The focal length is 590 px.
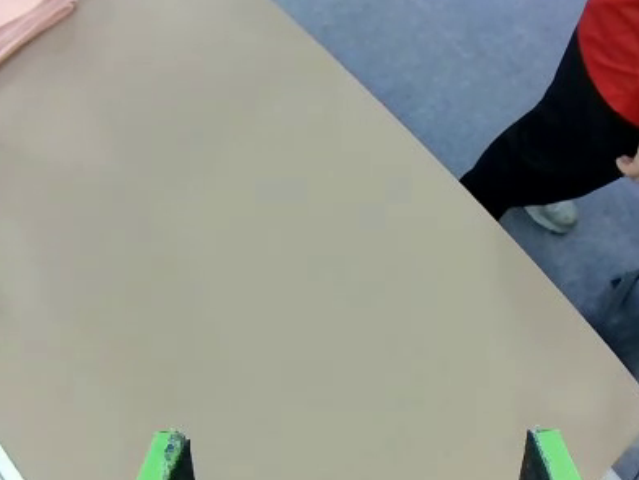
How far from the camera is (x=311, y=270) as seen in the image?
0.642 m

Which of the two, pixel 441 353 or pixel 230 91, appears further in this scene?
pixel 230 91

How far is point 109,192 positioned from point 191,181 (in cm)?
9.9

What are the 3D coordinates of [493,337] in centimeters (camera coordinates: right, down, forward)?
(19.3, 10.7, 62.7)

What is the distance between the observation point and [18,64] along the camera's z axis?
2.362 ft

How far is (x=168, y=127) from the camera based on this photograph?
0.692 meters

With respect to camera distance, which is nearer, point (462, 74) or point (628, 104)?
point (628, 104)

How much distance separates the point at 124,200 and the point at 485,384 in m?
0.459

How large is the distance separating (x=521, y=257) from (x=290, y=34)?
0.408m

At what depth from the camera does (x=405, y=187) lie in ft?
2.231

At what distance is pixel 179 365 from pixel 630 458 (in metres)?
1.428

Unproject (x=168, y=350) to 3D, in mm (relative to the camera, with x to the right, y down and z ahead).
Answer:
(-162, 116, 606)

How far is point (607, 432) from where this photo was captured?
59.7 cm

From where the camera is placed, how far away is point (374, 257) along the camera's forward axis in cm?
65.0

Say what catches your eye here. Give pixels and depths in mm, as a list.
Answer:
- counter [236, 296]: 629 mm

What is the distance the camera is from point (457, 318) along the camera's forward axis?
632 mm

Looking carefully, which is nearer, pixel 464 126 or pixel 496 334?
pixel 496 334

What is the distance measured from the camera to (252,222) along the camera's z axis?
65.7 cm
